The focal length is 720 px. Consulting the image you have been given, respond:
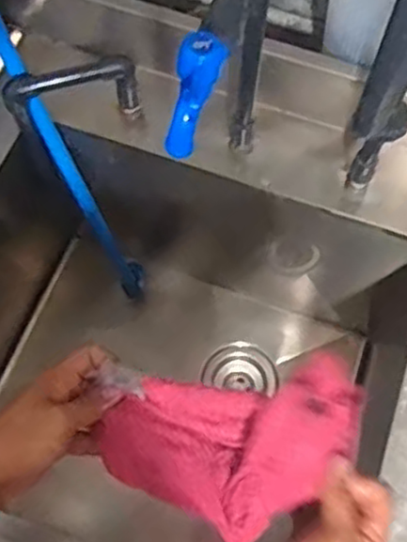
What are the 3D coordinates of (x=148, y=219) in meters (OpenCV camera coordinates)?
(-0.085, -0.082, 1.128)

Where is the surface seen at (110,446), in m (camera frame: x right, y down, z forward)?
(-0.074, 0.140, 0.596)

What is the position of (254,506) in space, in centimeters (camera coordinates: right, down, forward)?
(3.7, 16.8, 53.0)

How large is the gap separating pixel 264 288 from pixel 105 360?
603mm

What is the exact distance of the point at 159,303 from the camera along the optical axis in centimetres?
120.5

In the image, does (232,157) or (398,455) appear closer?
(398,455)

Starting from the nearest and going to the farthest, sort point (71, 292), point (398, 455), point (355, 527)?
point (355, 527), point (398, 455), point (71, 292)

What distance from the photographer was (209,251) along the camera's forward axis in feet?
3.81

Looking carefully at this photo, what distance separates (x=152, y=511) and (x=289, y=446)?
610 mm

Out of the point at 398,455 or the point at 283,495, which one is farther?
the point at 398,455

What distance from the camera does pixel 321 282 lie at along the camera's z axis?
1148mm

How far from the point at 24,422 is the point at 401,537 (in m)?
0.38

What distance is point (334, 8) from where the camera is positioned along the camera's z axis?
0.80 metres

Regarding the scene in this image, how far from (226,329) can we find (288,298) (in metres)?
0.12

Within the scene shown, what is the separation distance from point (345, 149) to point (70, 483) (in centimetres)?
63.2

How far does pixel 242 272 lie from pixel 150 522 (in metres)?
0.40

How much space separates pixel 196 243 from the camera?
1.16 metres

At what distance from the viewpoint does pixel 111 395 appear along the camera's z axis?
59.5 centimetres

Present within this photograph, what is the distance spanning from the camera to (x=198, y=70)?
44.9 centimetres

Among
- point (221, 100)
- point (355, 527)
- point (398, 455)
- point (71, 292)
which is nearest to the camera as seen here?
point (355, 527)

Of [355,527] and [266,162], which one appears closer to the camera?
[355,527]

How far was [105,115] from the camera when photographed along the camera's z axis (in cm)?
91.5

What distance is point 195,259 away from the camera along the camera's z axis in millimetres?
1172
